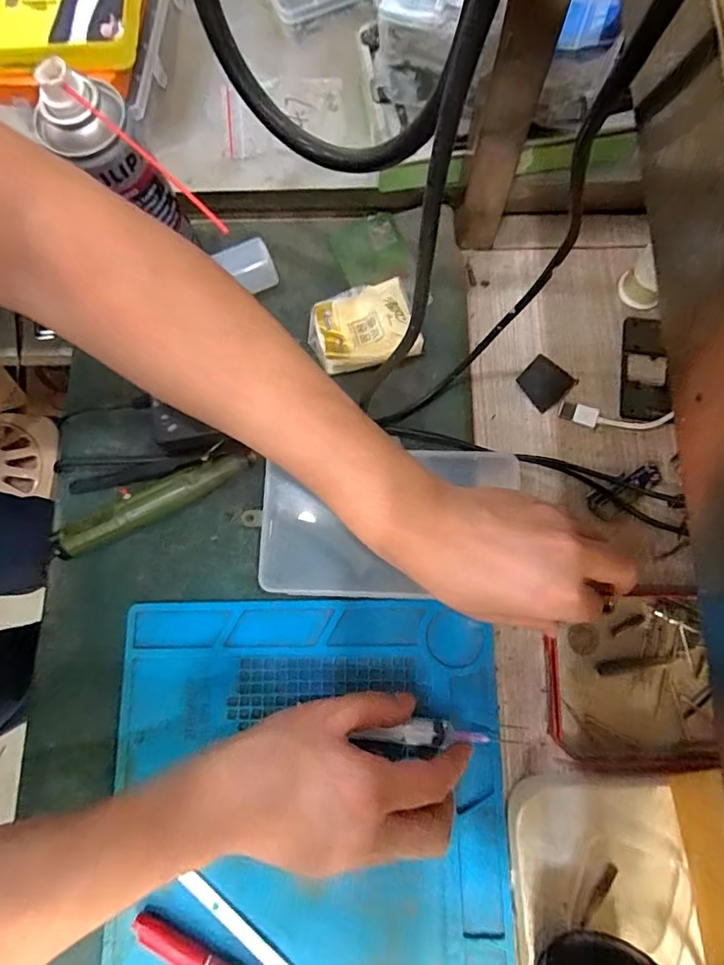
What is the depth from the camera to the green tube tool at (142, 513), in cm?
35.2
